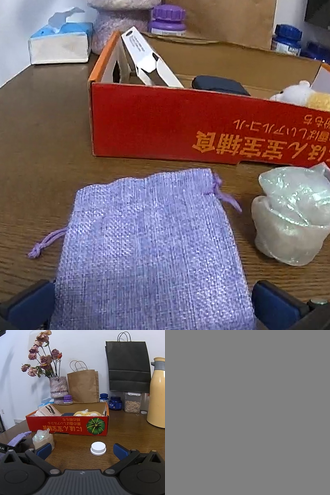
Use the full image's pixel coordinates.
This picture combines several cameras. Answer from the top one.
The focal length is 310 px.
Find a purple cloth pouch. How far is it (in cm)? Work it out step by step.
Pixel: (151, 262)
Endpoints: (56, 268), (243, 273)
Apparent span = √((243 − 56)² + (273 − 268)²) = 187 px
Physical span ≈ 9.2 cm
Depth = focal length × physical span ÷ apparent span = 310 × 9.2 ÷ 187 = 15.3 cm
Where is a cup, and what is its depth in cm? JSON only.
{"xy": [299, 216], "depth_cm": 16.6}
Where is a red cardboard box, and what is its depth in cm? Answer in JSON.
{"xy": [239, 137], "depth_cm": 25.0}
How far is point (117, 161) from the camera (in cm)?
26.5
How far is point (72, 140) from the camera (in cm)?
28.7
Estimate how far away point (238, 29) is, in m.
0.465
